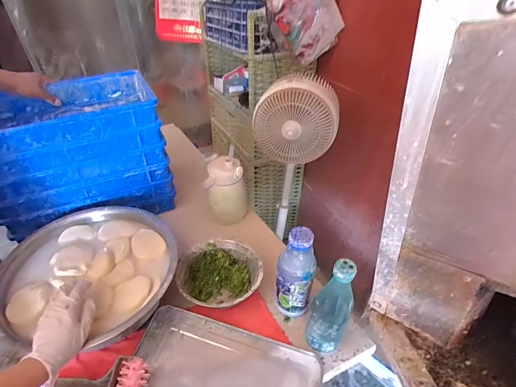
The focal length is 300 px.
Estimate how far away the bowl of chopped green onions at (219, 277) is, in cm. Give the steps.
Edges: (176, 272), (263, 272)
Real size ~ 19.8 cm
Apparent size = 263 - 176 = 87 px
Distance from the camera = focal length * real size / apparent size = 300 * 19.8 / 87 = 68.3 cm
